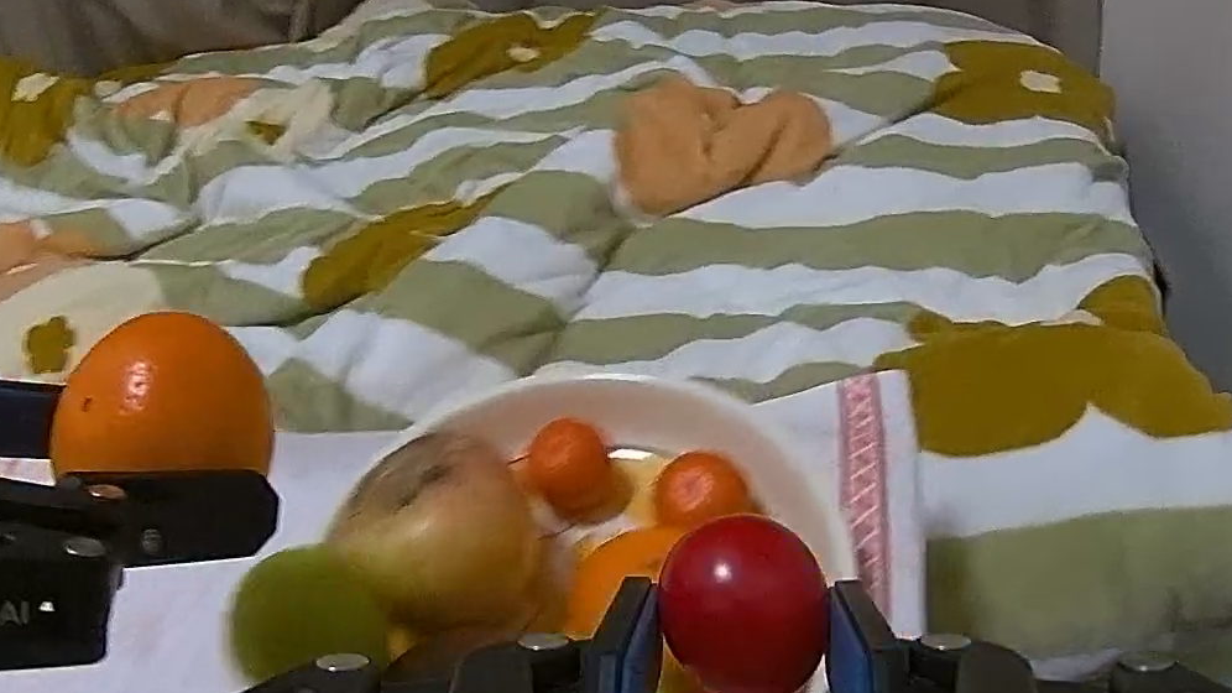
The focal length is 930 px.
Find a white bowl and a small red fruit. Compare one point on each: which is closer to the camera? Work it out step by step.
White bowl: at (778, 480), depth ~ 34.0 cm
Small red fruit: at (746, 609), depth ~ 13.1 cm
Compare the depths: 13.1 < 34.0
Closer: small red fruit
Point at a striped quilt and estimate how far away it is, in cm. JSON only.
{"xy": [527, 204], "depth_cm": 79.7}
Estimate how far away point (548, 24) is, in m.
1.25
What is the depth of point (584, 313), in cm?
77.3
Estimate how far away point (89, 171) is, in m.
0.93
